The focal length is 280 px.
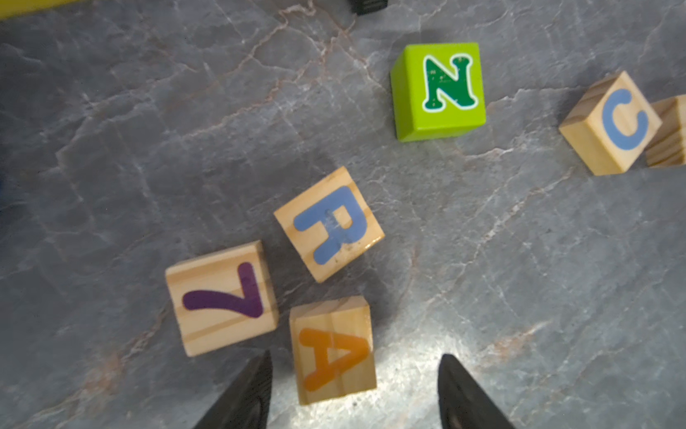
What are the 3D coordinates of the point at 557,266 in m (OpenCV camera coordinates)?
(0.101, 0.023, 0.129)

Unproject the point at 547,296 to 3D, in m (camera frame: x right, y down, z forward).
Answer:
(0.096, 0.036, 0.129)

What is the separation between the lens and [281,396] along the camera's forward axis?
111mm

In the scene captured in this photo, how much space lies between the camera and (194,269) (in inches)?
3.60

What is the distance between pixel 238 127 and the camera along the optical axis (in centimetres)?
10.6

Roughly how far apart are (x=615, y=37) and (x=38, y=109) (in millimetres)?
242

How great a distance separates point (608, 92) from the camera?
0.381 feet

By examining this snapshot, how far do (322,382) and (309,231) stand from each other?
0.051m

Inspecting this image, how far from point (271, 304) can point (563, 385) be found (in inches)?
5.62

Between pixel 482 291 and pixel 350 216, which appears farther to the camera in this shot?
pixel 482 291

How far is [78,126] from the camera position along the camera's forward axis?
0.320 ft

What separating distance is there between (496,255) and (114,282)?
15.3 cm

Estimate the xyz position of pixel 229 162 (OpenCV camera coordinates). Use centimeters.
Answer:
(-4.3, -1.8, 10.5)

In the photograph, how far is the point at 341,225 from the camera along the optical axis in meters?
0.099

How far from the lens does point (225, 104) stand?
0.105 metres

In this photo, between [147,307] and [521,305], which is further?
[521,305]

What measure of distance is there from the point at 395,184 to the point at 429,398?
0.088 m

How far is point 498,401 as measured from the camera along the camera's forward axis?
0.413 feet

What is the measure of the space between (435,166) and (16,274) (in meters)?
0.157

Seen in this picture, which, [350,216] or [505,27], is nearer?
[350,216]

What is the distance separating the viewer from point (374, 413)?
0.383ft
